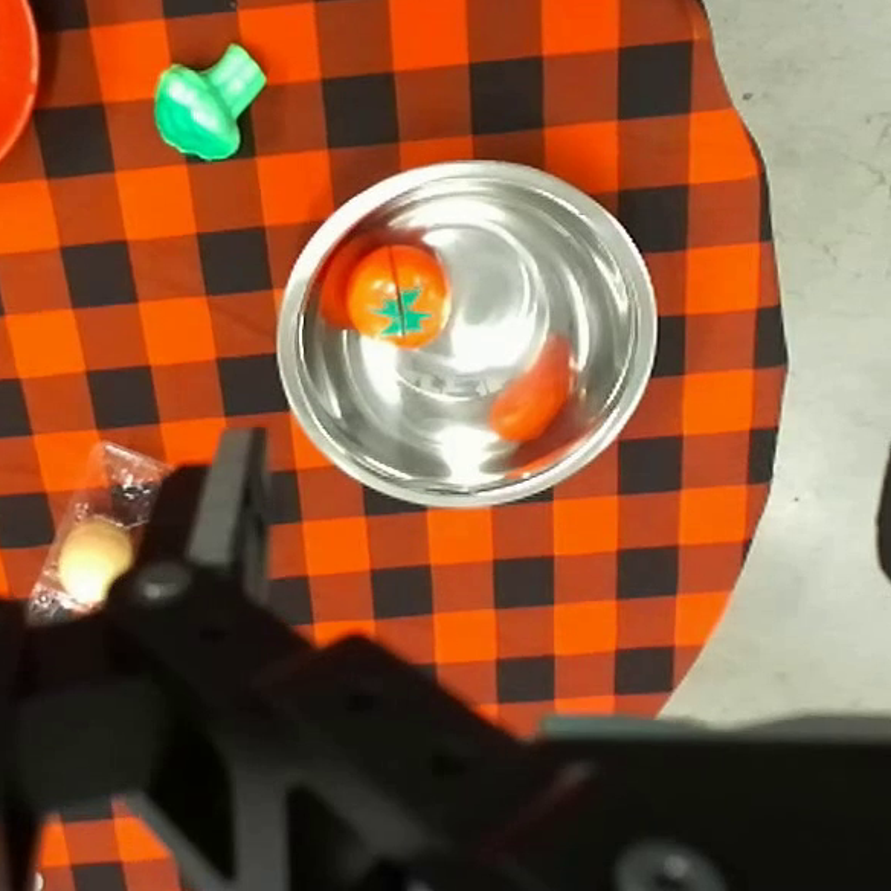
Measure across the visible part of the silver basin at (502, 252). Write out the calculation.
Real size ≈ 20.0 cm
Edge pixels: (276, 334), (656, 334)
Size in pixels = 656 - 276 = 380 px
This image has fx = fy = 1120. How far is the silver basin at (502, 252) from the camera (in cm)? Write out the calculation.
Depth = focal length * real size / size in pixels = 1120 * 20.0 / 380 = 58.9 cm
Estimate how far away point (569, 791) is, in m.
0.081
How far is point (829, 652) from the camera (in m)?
1.725
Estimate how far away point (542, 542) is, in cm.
72.8
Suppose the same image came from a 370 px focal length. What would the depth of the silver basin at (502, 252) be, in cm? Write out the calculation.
Depth = focal length * real size / size in pixels = 370 * 20.0 / 380 = 19.5 cm
